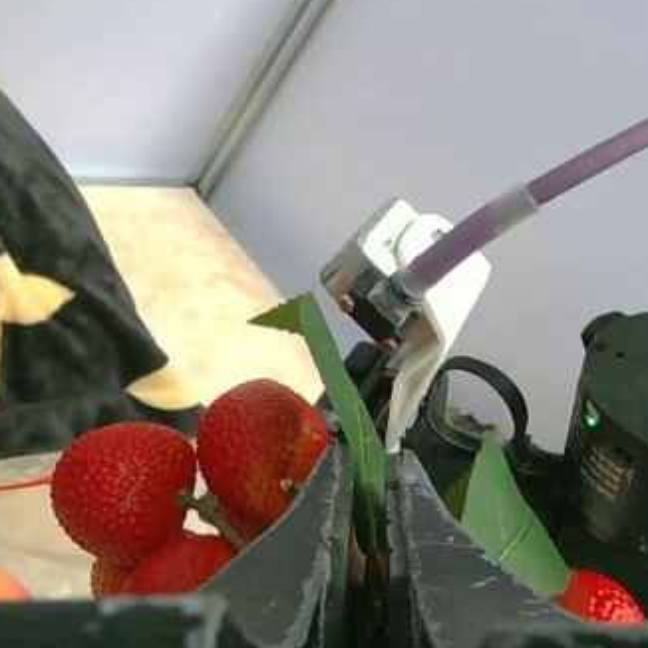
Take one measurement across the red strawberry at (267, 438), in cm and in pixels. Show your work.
Physical size ≈ 2.9 cm
Edge pixels: (213, 493), (306, 400)
Size in pixels = √((306 − 213)² + (493 − 400)²) = 132 px
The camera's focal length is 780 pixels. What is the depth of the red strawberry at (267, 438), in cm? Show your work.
Depth = focal length × physical size / size in pixels = 780 × 2.9 / 132 = 17.1 cm
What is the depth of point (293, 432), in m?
0.167
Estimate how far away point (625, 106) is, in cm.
74.9
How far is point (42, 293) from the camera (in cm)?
49.4
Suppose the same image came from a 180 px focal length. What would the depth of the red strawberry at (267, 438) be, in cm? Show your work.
Depth = focal length × physical size / size in pixels = 180 × 2.9 / 132 = 4.0 cm
